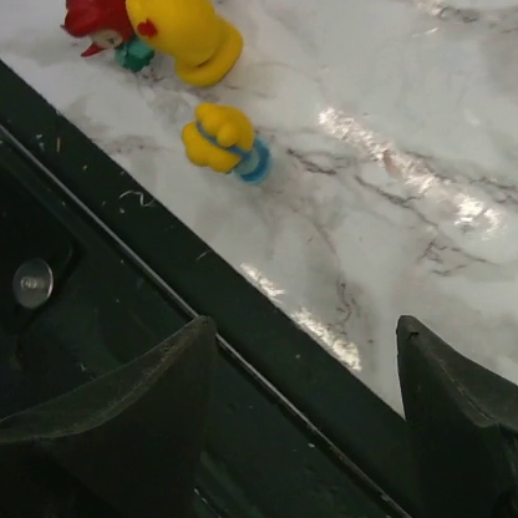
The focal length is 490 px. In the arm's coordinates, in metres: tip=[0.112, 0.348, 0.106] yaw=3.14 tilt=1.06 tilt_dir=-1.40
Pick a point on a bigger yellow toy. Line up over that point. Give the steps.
Bigger yellow toy: at (171, 14)
Spot straight below the gripper: (370, 335)
Offset right in the image ≈ -0.077 m
Offset up in the image ≈ 0.149 m
Image right, in the arm's axes = (cos(yaw), sin(yaw)) = (cos(3.14), sin(3.14)) = (-1.000, 0.002)
Image up, in the arm's axes = (-sin(yaw), cos(yaw)) = (-0.002, -1.000)
Move = offset right × image right + offset up × image up = -0.077 × (-1.000, 0.002) + 0.149 × (-0.002, -1.000) = (0.077, -0.149) m
Goal = tip + move = (0.112, 0.348) + (0.077, -0.149) = (0.189, 0.199) m
Length of the move = √(0.077² + (-0.149)²) = 0.168 m
Lined up before the move (within 0.02 m)? 0.168 ≥ 0.02, so no
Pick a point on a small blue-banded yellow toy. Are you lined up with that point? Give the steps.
Small blue-banded yellow toy: at (221, 141)
Spot straight below the gripper: (370, 335)
Offset right in the image ≈ -0.051 m
Offset up in the image ≈ 0.084 m
Image right, in the arm's axes = (cos(yaw), sin(yaw)) = (cos(3.14), sin(3.14)) = (-1.000, 0.002)
Image up, in the arm's axes = (-sin(yaw), cos(yaw)) = (-0.002, -1.000)
Move = offset right × image right + offset up × image up = -0.051 × (-1.000, 0.002) + 0.084 × (-0.002, -1.000) = (0.051, -0.084) m
Goal = tip + move = (0.112, 0.348) + (0.051, -0.084) = (0.163, 0.264) m
Length of the move = √(0.051² + (-0.084)²) = 0.098 m
Lined up (within 0.02 m)? 0.098 ≥ 0.02, so no
